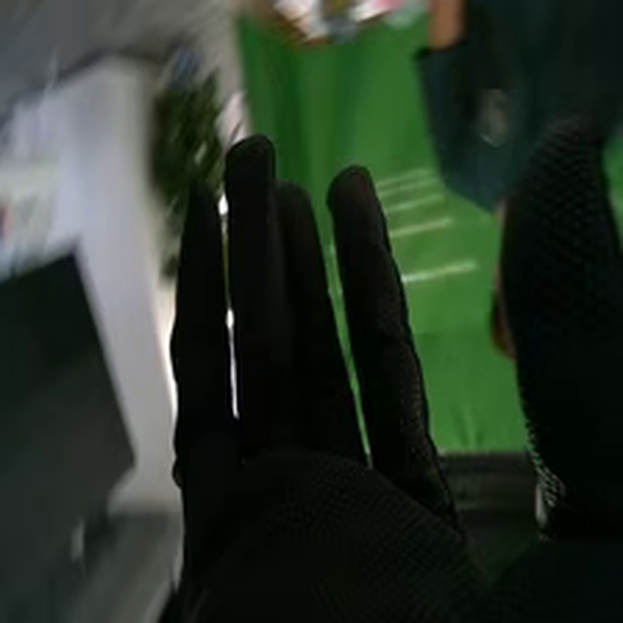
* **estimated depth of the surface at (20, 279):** 2.0 ft
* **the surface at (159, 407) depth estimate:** 9.9 ft
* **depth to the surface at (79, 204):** 8.8 ft
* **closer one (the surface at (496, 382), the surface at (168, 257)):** the surface at (496, 382)
